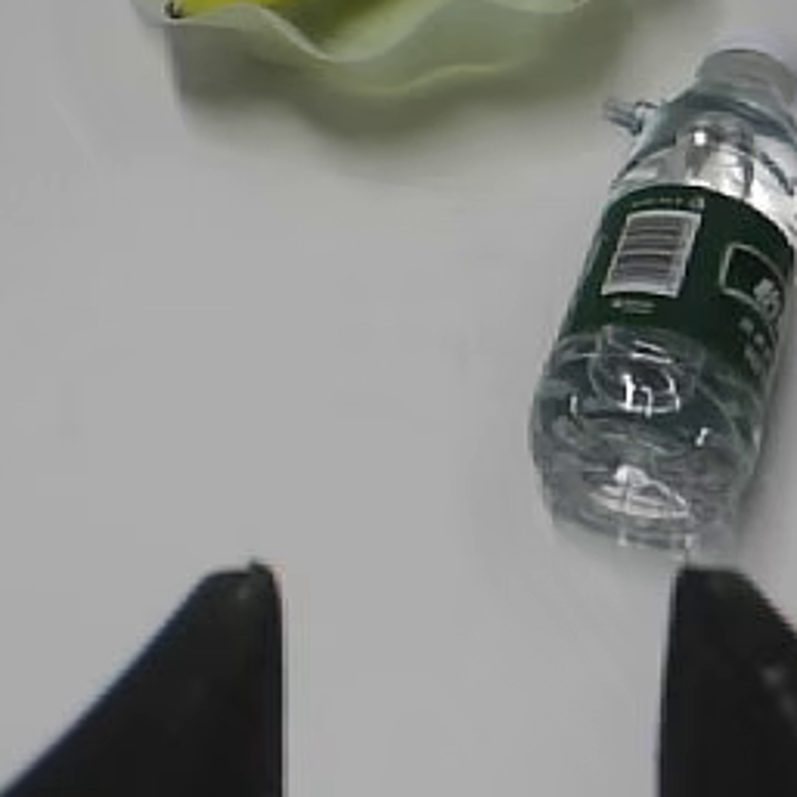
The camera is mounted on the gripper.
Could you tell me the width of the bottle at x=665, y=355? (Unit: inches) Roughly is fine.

2

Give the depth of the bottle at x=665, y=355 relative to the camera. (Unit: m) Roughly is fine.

0.38

